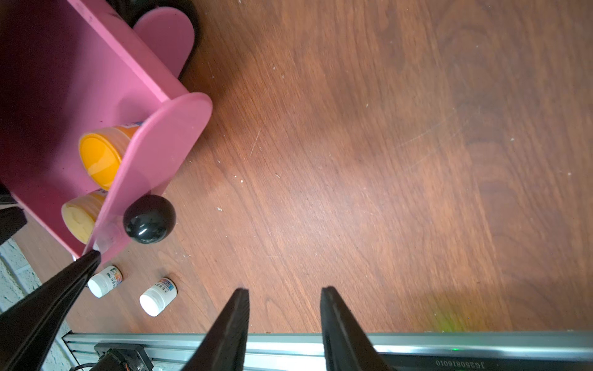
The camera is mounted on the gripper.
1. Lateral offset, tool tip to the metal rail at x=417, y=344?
right by 4.5 in
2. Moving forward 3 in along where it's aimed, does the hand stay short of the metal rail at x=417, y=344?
no
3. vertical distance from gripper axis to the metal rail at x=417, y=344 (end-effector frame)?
down by 4.6 in
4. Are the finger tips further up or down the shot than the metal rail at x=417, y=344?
up
